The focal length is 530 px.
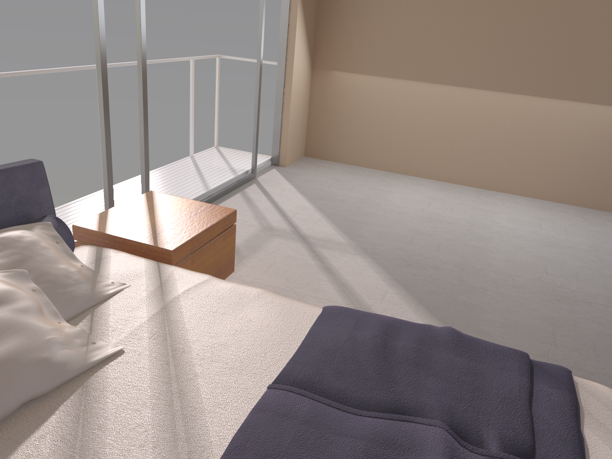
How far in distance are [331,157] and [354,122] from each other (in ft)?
1.62

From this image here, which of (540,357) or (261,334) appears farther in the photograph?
(540,357)

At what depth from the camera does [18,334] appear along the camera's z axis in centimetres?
149

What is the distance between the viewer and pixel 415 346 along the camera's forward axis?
5.82 ft

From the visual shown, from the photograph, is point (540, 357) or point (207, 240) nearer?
point (207, 240)

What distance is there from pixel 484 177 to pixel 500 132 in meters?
0.50

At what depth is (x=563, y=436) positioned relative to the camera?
4.80ft

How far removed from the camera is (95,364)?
1.60m

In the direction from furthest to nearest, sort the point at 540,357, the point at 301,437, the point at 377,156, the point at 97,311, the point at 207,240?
the point at 377,156, the point at 540,357, the point at 207,240, the point at 97,311, the point at 301,437

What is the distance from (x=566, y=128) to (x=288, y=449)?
4970mm

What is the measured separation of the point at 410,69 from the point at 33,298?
4786 millimetres

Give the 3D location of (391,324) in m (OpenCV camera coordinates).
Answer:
(0.31, 0.34, 1.91)

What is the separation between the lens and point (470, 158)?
5.67 meters

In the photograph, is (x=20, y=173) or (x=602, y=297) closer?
(x=20, y=173)

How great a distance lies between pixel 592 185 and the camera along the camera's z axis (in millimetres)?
5343

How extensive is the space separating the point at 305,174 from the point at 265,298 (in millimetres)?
3678

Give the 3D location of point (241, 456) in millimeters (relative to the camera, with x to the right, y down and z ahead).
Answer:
(-159, 561, 1310)

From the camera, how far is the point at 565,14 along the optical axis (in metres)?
4.94

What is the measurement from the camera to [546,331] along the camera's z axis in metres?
3.11

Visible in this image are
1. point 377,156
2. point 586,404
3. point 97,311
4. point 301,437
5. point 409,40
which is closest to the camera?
point 301,437

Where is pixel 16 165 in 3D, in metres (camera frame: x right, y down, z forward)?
(-1.15, -0.25, 2.11)

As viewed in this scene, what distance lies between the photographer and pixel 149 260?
2.27 meters

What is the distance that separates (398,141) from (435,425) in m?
4.76
